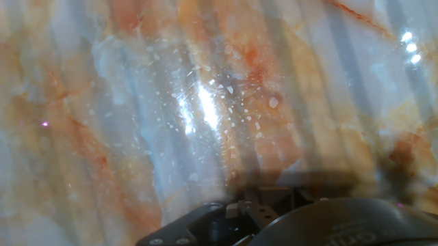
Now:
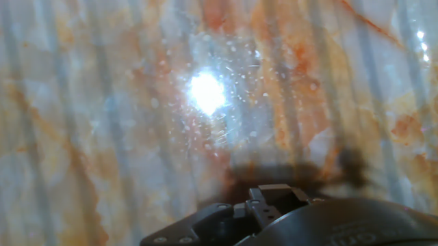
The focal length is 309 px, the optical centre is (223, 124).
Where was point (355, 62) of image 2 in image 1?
[329, 64]
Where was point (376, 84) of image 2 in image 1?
[361, 92]
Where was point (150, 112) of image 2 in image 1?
[41, 156]
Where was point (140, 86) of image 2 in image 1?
[24, 120]
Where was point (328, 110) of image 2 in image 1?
[297, 134]
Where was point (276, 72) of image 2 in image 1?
[220, 86]
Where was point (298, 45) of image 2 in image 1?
[247, 46]
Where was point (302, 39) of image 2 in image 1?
[253, 37]
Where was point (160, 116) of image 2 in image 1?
[55, 161]
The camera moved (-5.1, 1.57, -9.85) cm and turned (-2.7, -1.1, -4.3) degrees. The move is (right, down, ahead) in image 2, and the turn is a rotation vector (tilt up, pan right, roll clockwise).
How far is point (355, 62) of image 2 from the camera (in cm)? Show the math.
Match in image 1: (329, 64)
Lens distortion: small
Without the rotation = (329, 64) rotated by (2.7, 1.1, 4.3) degrees = (342, 57)
Shift in x = 342 - 355 = -13 px
Pixels from centre = 342 - 223 = 119 px
Depth = (focal length * move right - pixels from centre * move ahead) / shift = (309 * (-5.1) - 119 * (-9.85)) / (-13) = (-1575.9 - (-1172.15)) / (-13) = -403.75 / (-13) = 31.1 cm
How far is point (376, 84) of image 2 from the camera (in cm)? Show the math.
Match in image 1: (361, 92)
Lens distortion: small
Without the rotation = (361, 92) rotated by (2.7, 1.1, 4.3) degrees = (372, 88)
Shift in x = 372 - 376 = -4 px, too small to triangulate
Depth ~ 32.4 cm
